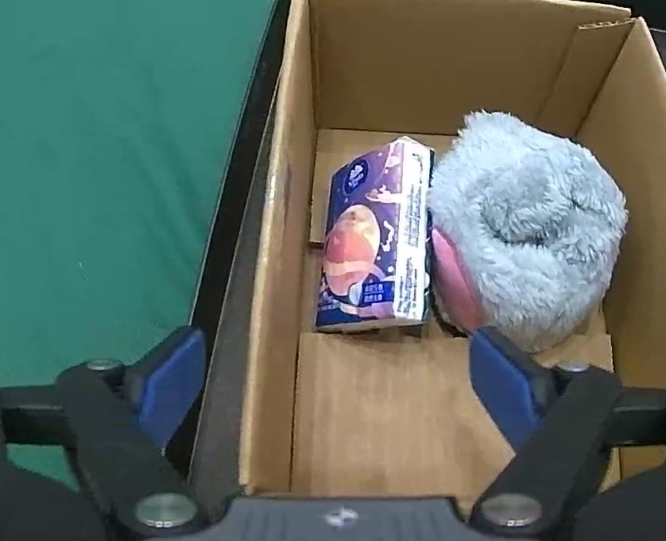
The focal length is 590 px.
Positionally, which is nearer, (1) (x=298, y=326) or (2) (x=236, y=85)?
(1) (x=298, y=326)

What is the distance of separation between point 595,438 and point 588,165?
0.532 ft

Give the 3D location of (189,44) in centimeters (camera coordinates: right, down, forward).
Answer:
(-9.6, -14.7, 36.3)

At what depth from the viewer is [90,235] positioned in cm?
30.3

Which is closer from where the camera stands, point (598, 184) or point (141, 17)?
point (598, 184)

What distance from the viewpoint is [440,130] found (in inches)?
11.82

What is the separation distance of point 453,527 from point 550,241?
17.7 centimetres

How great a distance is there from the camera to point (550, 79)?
259mm

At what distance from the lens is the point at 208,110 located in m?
0.336

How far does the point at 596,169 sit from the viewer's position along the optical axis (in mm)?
212

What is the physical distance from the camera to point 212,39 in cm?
36.4

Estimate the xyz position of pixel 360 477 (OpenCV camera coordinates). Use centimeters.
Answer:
(1.1, 8.5, 23.3)

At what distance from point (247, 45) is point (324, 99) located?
10.7cm

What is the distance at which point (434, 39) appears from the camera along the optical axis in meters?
0.245

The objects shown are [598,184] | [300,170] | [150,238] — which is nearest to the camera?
[598,184]

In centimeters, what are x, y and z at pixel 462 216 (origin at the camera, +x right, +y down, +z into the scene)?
(4.7, -1.9, 21.2)

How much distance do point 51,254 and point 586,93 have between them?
29.3cm

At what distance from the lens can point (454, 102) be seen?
28.2cm

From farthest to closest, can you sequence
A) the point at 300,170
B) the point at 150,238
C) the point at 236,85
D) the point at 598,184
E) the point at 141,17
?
1. the point at 141,17
2. the point at 236,85
3. the point at 150,238
4. the point at 300,170
5. the point at 598,184

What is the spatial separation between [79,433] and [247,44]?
0.327 meters

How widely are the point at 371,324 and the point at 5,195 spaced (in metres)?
0.239

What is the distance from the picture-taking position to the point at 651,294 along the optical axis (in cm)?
21.4

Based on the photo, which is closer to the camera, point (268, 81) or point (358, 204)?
point (358, 204)
